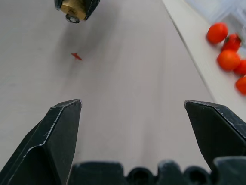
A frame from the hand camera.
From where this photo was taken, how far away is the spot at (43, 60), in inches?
7.4 inches

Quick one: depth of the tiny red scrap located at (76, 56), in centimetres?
21.0 centimetres

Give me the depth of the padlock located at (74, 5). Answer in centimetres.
15.3 centimetres

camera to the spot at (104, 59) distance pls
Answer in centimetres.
22.6 centimetres

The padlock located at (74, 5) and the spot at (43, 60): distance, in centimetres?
7.1 centimetres

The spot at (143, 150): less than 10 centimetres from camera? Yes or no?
no

